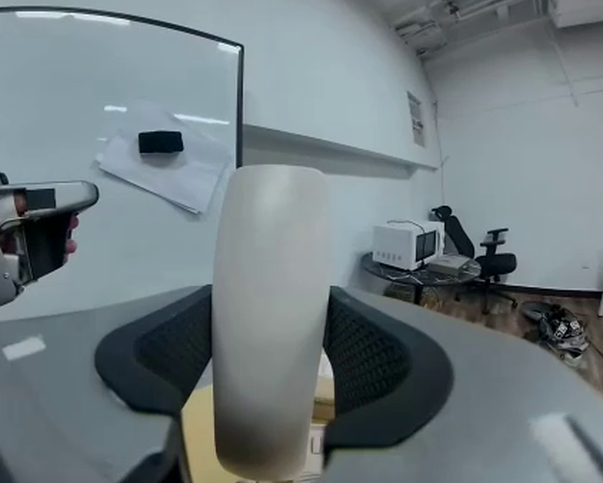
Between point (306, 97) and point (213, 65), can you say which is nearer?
point (213, 65)

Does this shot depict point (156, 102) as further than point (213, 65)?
No

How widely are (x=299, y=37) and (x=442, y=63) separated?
2.564 meters

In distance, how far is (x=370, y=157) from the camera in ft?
5.395

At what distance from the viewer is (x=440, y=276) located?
116.6 centimetres

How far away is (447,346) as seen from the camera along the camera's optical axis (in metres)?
0.055

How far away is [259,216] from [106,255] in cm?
57.4

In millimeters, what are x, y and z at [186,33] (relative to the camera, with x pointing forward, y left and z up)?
(408, 347, 623)

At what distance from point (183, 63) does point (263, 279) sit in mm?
709

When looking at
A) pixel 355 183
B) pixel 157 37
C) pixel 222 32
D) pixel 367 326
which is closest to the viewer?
pixel 367 326

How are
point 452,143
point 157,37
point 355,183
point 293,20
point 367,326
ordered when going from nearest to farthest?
point 367,326, point 157,37, point 293,20, point 355,183, point 452,143

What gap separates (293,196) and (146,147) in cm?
54.0

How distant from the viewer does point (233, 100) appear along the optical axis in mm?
561

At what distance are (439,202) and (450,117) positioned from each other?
110.6cm

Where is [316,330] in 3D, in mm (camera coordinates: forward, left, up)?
(93, -7, -38)

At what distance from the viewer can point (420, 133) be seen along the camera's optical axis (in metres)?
2.033

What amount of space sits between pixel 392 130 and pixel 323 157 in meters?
0.763

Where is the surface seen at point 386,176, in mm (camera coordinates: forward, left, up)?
(1858, -784, 562)

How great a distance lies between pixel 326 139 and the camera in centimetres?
106.7

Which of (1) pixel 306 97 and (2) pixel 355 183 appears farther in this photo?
(2) pixel 355 183

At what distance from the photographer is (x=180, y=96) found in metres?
0.456

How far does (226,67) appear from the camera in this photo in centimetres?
52.0

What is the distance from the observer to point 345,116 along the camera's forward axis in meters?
1.158
